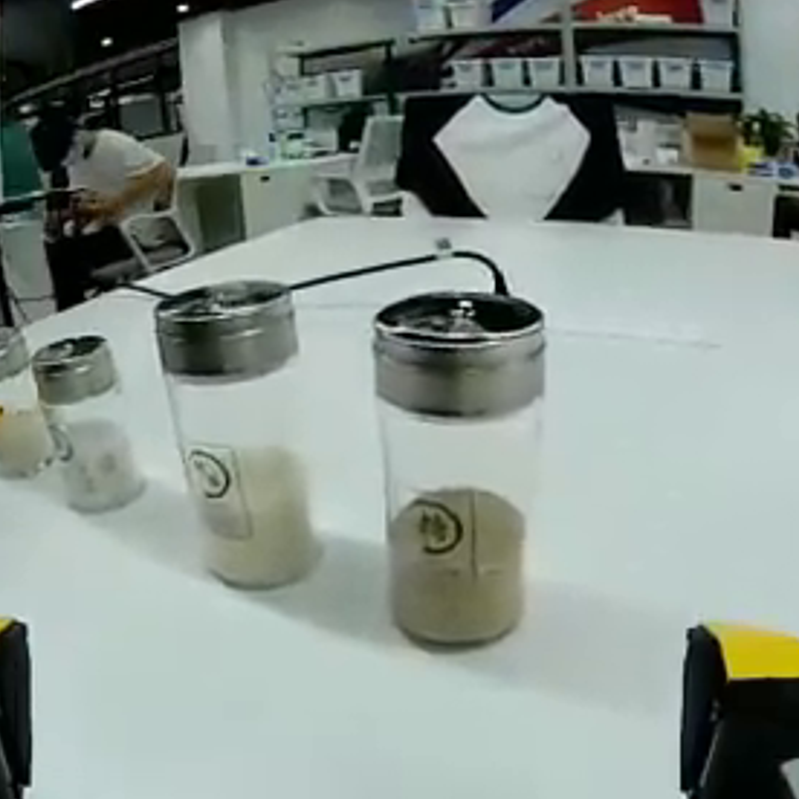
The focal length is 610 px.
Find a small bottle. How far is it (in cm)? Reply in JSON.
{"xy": [455, 351], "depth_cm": 16.6}
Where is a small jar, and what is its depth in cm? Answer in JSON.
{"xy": [76, 371], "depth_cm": 28.1}
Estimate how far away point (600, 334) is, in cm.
50.0
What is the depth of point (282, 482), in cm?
23.4
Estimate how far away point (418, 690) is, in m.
0.19
